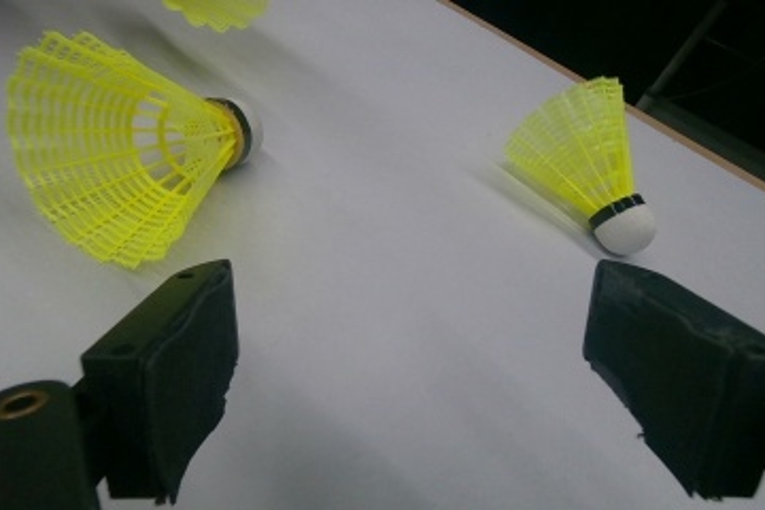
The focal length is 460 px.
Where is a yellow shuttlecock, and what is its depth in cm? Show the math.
Location: (124, 145)
Opposite edges: (74, 240), (152, 71)
Apparent span = √((152 − 74)² + (240 − 71)²) = 186 px
Physical span ≈ 5.8 cm
Distance from the camera = focal length × physical span / apparent span = 460 × 5.8 / 186 = 14.3 cm
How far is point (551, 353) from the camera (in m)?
0.17
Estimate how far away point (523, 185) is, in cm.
25.2
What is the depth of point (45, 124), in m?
0.14
